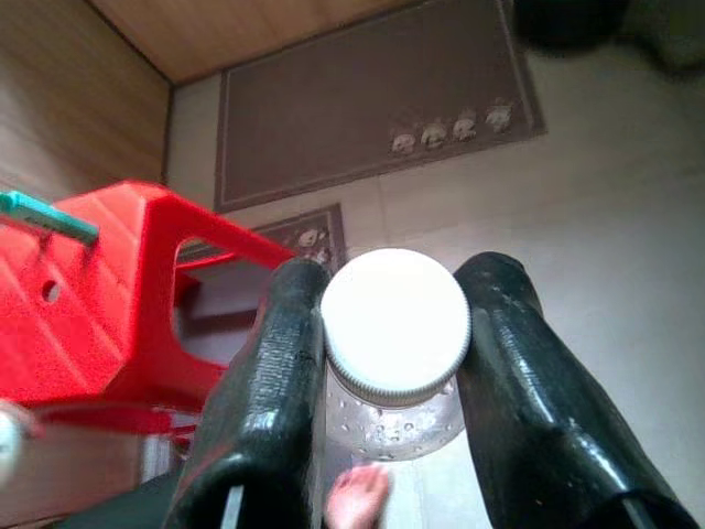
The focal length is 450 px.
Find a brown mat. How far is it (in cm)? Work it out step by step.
Location: (375, 120)
Endpoints: (219, 133), (524, 59)
Size in pixels = √((524 - 219)² + (133 - 59)²) = 314 px
Real size ≈ 73.4 cm
Depth = focal length · real size / size in pixels = 450 · 73.4 / 314 = 105.2 cm
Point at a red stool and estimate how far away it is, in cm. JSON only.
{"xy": [99, 285], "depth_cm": 52.2}
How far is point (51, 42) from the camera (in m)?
0.942
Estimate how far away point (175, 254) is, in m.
0.572
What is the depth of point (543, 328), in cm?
7.1
